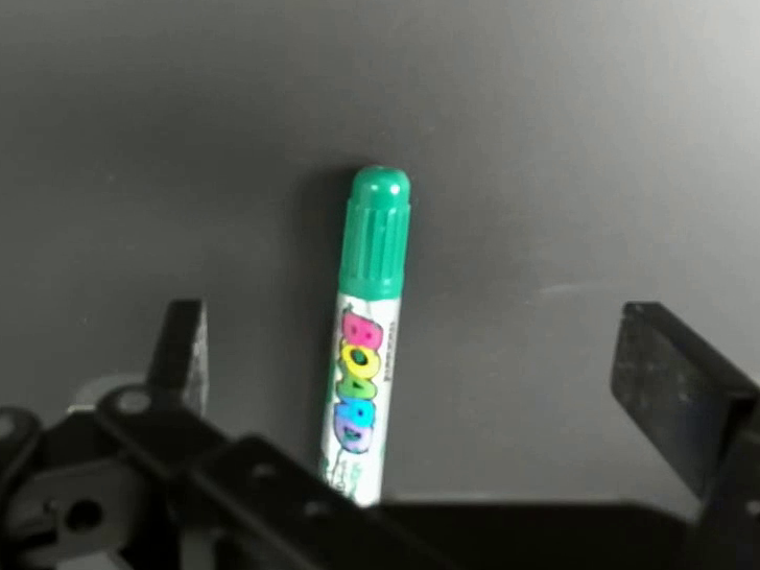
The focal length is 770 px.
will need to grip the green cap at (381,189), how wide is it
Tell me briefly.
Just about 0.6 in.
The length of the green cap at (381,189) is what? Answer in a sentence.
It's about 1.3 in long.
